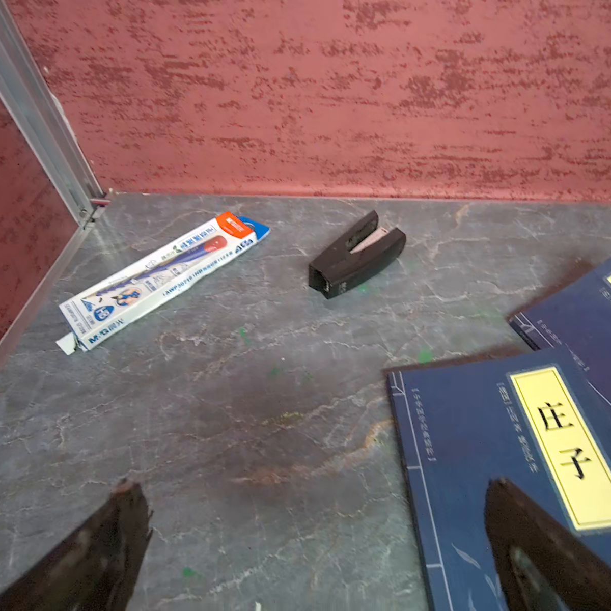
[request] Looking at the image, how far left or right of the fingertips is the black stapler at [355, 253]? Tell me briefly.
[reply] Just about 3.7 cm to the right.
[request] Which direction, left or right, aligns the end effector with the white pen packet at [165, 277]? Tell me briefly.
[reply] Left.
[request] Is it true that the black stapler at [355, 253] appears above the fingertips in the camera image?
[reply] Yes.
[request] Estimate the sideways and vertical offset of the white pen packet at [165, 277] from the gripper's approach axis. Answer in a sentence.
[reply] The gripper should go 14.2 cm to the left and 3.7 cm down.
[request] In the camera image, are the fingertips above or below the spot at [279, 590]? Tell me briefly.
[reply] The fingertips appear above the spot at [279, 590] in the camera image.
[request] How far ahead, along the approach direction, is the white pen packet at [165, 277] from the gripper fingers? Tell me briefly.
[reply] Estimated 23.6 cm.
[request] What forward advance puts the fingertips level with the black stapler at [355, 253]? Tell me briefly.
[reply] Roughly 24.6 cm.
